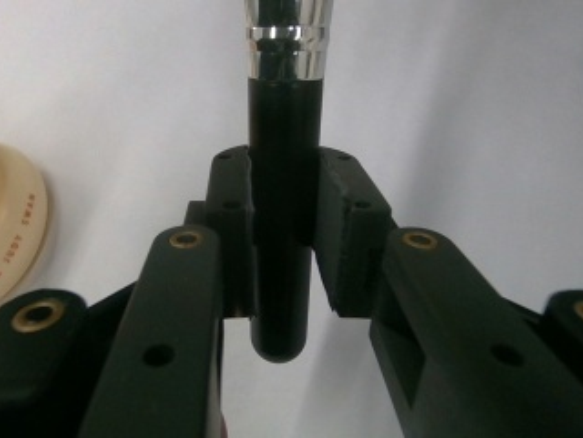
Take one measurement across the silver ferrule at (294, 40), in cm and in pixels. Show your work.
True size ≈ 1.9 cm
Opposite edges: (248, 40), (327, 40)
Size in pixels = 327 - 248 = 79 px
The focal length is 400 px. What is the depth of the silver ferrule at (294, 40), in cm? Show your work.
Depth = focal length × true size / size in pixels = 400 × 1.9 / 79 = 9.6 cm
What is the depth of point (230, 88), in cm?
22.1
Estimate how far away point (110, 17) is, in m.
0.283
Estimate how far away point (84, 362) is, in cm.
6.4
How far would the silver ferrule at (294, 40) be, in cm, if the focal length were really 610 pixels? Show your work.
Depth = focal length × true size / size in pixels = 610 × 1.9 / 79 = 14.7 cm
